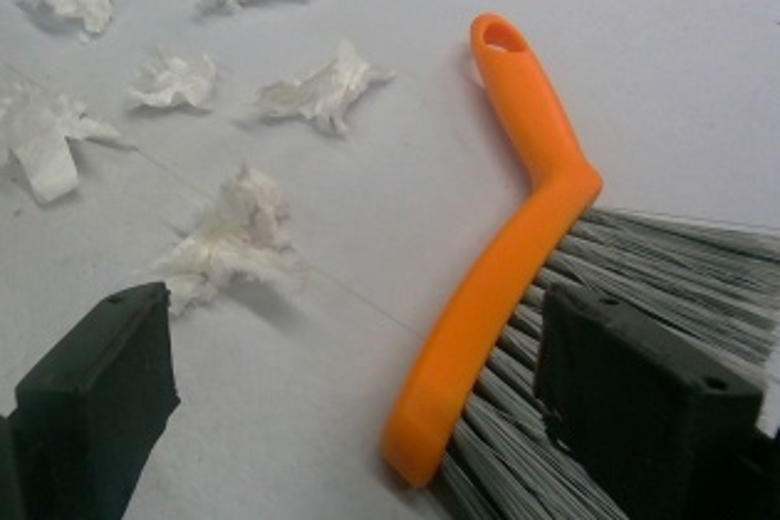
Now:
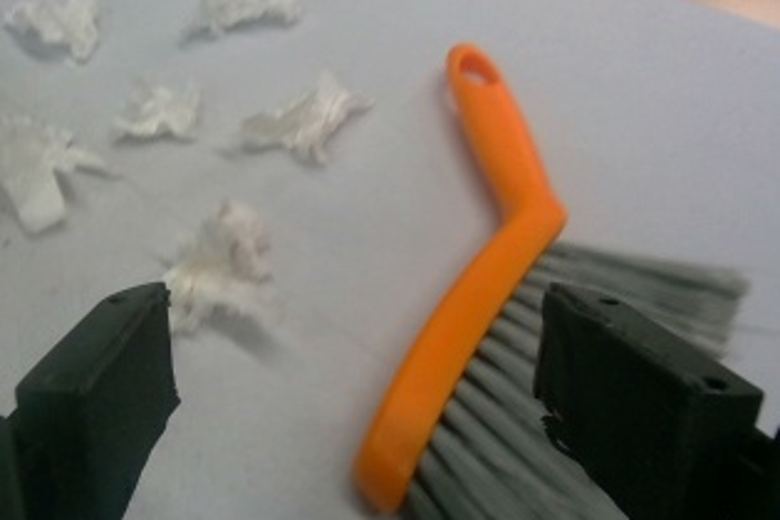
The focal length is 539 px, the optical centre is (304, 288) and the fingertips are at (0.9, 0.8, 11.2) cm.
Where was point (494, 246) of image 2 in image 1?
[524, 215]
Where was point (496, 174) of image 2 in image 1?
[525, 143]
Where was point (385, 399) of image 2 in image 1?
[413, 372]
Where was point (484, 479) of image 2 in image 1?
[522, 451]
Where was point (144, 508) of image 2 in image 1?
[160, 481]
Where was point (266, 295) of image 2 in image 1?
[286, 263]
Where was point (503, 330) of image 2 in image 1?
[537, 299]
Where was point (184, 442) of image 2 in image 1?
[201, 413]
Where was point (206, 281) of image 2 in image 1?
[224, 248]
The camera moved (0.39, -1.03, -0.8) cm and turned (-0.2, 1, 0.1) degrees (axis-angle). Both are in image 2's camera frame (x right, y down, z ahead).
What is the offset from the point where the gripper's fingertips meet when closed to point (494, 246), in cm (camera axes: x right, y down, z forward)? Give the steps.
Same point in image 1: (524, 215)
Lens distortion: small
Without the rotation = (524, 215) rotated by (0.2, -1, -0.1) degrees = (513, 213)
Parallax in y = 213 - 246 = -33 px
Pixels from centre = 213 - 288 = -75 px
Depth = (focal length * move down - pixels from centre * move ahead) / parallax = (539 * (-1.03) - (-75) * (-0.8)) / (-33) = (-555.17 - 60) / (-33) = -615.17 / (-33) = 18.6 cm
Right of the camera = (x - centre x) * depth / focal length = (494 - 304) * 18.6 / 539 = 6.6 cm
Down from the camera = (y - centre y) * depth / focal length = (246 - 288) * 18.6 / 539 = -1.4 cm
Offset = (right, down, depth) - fingertips = (6.6, -1.4, 18.6) - (0.9, 0.8, 11.2) = (5.7, -2.2, 7.4) cm
Between the fingers? no
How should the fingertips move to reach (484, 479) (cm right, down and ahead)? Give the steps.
Same point in image 1: (522, 451)
Lens distortion: small
Without the rotation = (522, 451) rotated by (0.2, -1, -0.1) degrees = (511, 447)
Parallax in y = 447 - 479 = -32 px
Pixels from centre = 447 - 288 = 159 px
Depth = (focal length * move down - pixels from centre * move ahead) / parallax = (539 * (-1.03) - 159 * (-0.8)) / (-32) = (-555.17 - (-127.2)) / (-32) = -427.97 / (-32) = 13.4 cm
Right of the camera = (x - centre x) * depth / focal length = (484 - 304) * 13.4 / 539 = 4.5 cm
Down from the camera = (y - centre y) * depth / focal length = (479 - 288) * 13.4 / 539 = 4.7 cm
Offset = (right, down, depth) - fingertips = (4.5, 4.7, 13.4) - (0.9, 0.8, 11.2) = (3.6, 3.9, 2.2) cm
Between the fingers? no
